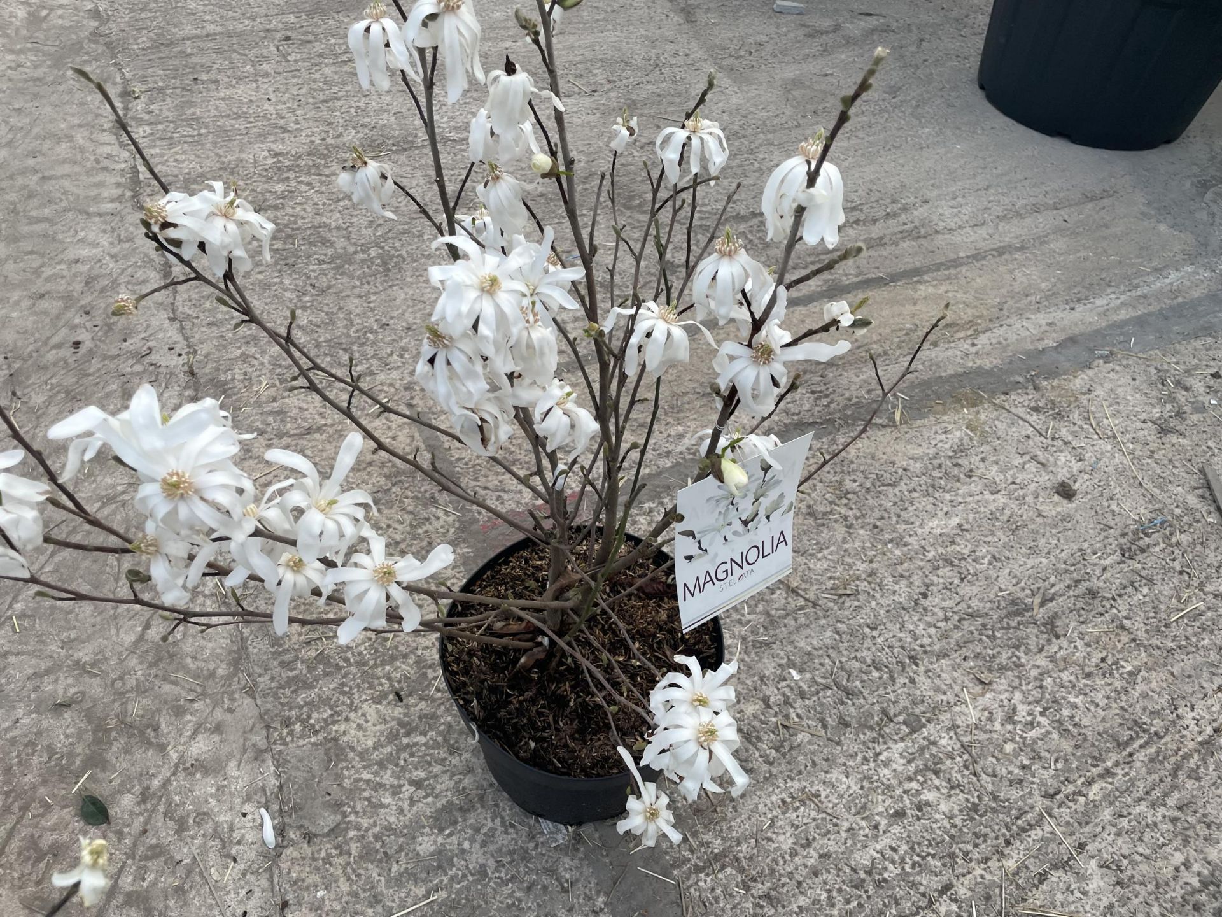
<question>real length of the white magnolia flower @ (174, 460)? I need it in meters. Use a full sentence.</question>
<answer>Judging from the image, the white magnolia flower @ (174, 460) is about 0.110 metres long.</answer>
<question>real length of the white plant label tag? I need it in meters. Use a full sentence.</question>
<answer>Judging from the image, the white plant label tag is about 0.187 metres long.</answer>
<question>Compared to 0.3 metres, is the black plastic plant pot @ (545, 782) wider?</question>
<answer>no</answer>
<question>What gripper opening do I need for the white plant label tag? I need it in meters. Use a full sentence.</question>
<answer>The true width of the white plant label tag is 0.109 metres.</answer>
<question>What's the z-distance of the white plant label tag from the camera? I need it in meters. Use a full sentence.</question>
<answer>The image puts the white plant label tag at a depth of 0.880 metres.</answer>
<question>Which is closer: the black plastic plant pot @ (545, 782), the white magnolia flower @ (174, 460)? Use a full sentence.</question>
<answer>Between the black plastic plant pot @ (545, 782) and the white magnolia flower @ (174, 460), the one more in the foreground is the white magnolia flower.</answer>
